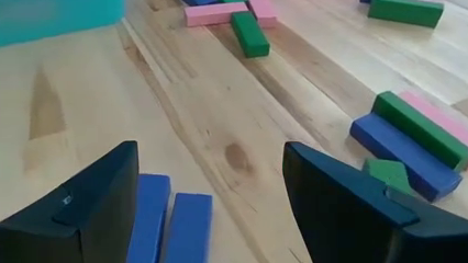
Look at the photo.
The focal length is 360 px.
### I need the image direction: is the purple block near (434, 180) up or down from the green block near (392, 109) in this shot?
down

### Does the green block near (392, 109) lie farther from the camera than the pink block near (212, 13), or closer to it?
closer

### Given that the purple block near (434, 180) won't move, must the pink block near (212, 13) go left or right to reach it?
right

### Which way must the green block near (392, 109) move to reach the pink block near (212, 13), left or right?
left

### Does the purple block near (434, 180) have to move farther from or closer to the camera to get to the pink block near (212, 13)?
farther

### To get to the pink block near (212, 13), does the green block near (392, 109) need to travel up or down in the frame?
up

